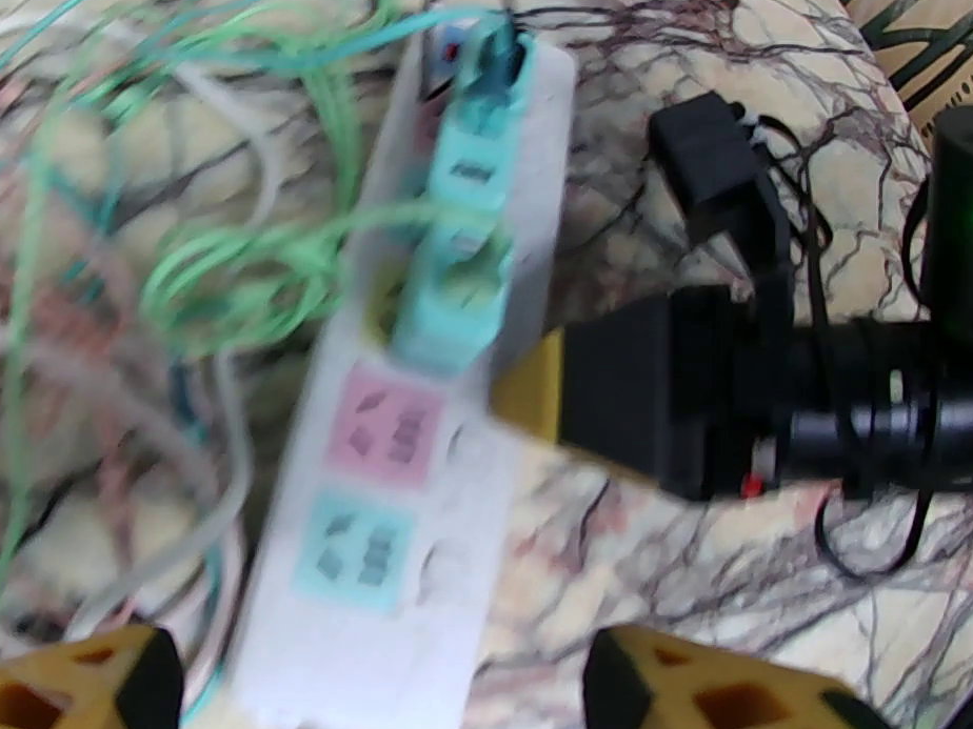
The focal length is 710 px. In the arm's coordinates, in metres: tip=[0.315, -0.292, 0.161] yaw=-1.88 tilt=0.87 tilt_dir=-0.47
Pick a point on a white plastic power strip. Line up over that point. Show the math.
White plastic power strip: pixel (374, 579)
Spot straight below the gripper: (278, 610)
Offset right in the image ~ 0.030 m
Offset up in the image ~ 0.011 m
Image right, in the arm's axes = (cos(yaw), sin(yaw)) = (cos(-1.88), sin(-1.88)) = (-0.304, -0.953)
Image up, in the arm's axes = (-sin(yaw), cos(yaw)) = (0.953, -0.304)
Move = offset right * image right + offset up * image up = 0.030 * (-0.304, -0.953) + 0.011 * (0.953, -0.304) = (0.001, -0.032) m
Target = tip + move = (0.315, -0.292) + (0.001, -0.032) = (0.316, -0.324) m
Distance to move = sqrt(0.001**2 + (-0.032)**2) = 0.032 m
Lined up already (within 0.02 m)? 0.032 >= 0.02, so no
